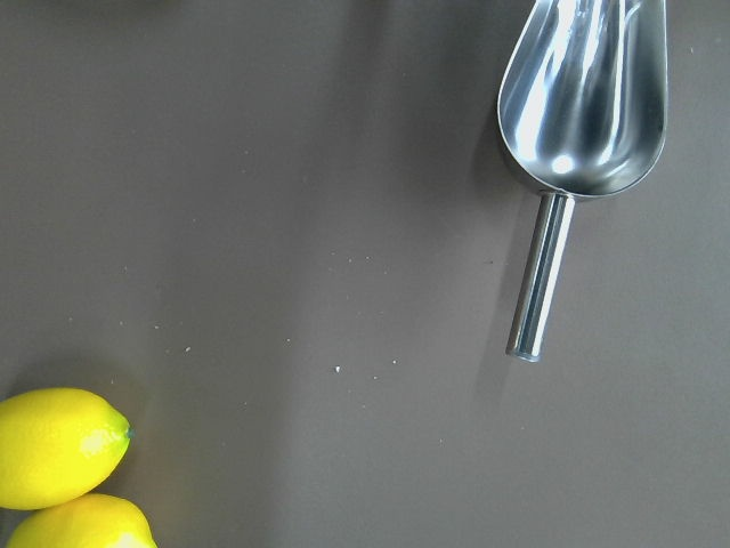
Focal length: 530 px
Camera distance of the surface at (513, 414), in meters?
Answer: 0.347 meters from the camera.
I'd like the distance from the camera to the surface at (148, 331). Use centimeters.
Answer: I'd say 34.1 centimeters.
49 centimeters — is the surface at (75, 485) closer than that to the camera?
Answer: yes
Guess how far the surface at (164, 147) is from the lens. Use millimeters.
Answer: 332 millimeters from the camera.
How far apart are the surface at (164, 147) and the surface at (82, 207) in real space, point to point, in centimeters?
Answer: That's roughly 6.5 centimeters.
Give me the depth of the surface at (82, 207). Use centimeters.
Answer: 33.5 centimeters or so.
